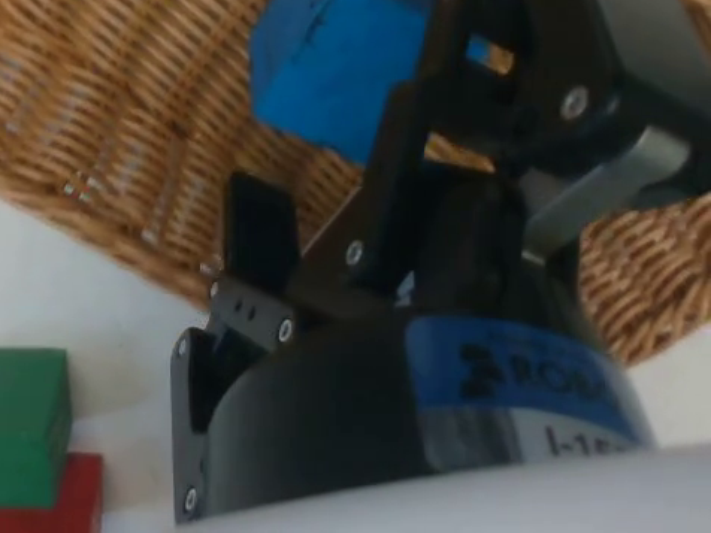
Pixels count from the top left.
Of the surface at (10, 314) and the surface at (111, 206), the surface at (111, 206) is higher.
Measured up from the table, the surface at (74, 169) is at 46 millimetres.
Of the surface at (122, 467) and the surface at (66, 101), the surface at (122, 467) is lower.
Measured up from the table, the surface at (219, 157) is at 16 millimetres.
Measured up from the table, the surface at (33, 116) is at 36 millimetres.
